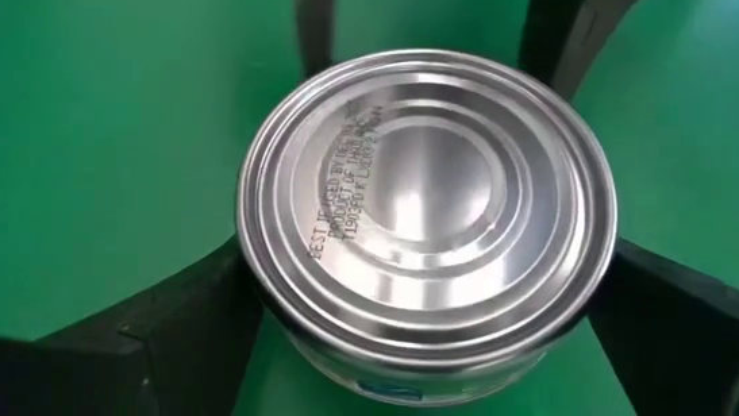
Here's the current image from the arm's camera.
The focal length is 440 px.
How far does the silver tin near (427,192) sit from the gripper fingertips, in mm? 21
